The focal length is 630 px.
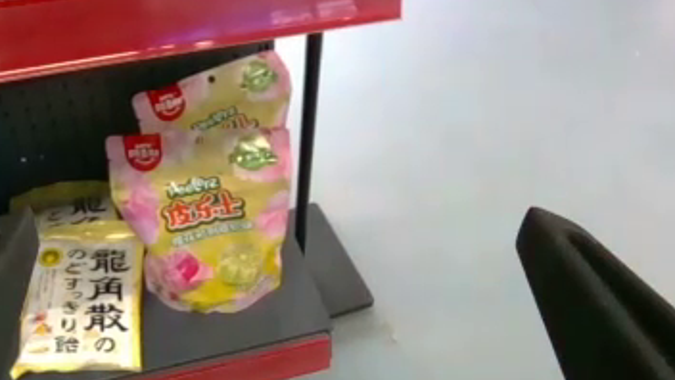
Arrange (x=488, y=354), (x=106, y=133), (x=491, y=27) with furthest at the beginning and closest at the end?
(x=491, y=27)
(x=488, y=354)
(x=106, y=133)

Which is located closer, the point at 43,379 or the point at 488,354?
the point at 43,379

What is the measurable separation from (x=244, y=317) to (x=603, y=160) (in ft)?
4.068

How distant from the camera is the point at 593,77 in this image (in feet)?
6.084

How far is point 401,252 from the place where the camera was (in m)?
1.376

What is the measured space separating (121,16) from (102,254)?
41.5 centimetres

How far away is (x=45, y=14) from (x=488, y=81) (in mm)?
1581

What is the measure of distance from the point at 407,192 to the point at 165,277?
0.925 meters

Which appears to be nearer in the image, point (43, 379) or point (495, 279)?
point (43, 379)

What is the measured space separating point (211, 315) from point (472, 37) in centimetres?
144.4

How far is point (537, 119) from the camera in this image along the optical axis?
1717 mm

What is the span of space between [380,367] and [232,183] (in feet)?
2.318

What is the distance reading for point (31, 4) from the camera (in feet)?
1.000

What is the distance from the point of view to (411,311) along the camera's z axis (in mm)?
1275

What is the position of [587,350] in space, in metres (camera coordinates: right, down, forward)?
(0.041, 0.027, 0.111)

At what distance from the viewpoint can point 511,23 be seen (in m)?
1.958

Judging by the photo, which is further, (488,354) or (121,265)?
(488,354)

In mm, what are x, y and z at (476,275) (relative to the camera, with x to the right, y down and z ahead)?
(282, 181, 1359)

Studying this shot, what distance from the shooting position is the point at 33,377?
58.2 cm

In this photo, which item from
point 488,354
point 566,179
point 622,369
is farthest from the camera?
point 566,179

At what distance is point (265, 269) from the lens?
0.661 metres

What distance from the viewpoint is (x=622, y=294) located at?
11.1 centimetres

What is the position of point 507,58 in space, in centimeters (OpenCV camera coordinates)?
(44.8, -34.8, 185.5)
